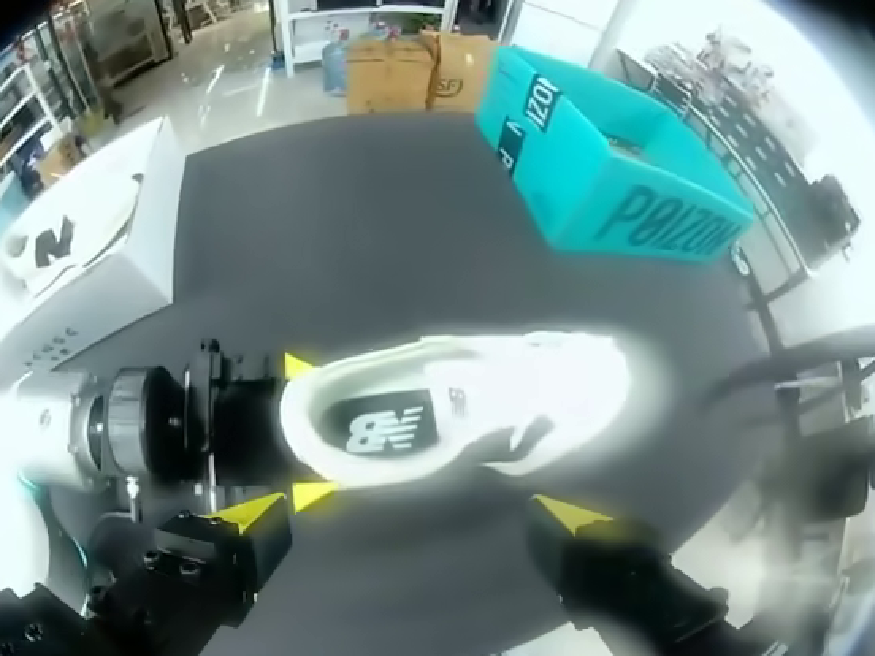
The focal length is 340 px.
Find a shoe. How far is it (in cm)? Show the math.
Pixel: (503, 403)
Edges: (451, 337), (459, 460)
Size in pixels = sqrt((459 - 451)**2 + (460 - 337)**2) = 123 px
Actual size ~ 7.8 cm
Depth = focal length * actual size / size in pixels = 340 * 7.8 / 123 = 21.6 cm
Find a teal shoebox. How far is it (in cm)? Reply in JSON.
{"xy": [615, 178], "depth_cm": 23.2}
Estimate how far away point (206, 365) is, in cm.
21.5
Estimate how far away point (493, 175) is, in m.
0.382
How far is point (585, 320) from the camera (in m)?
0.331
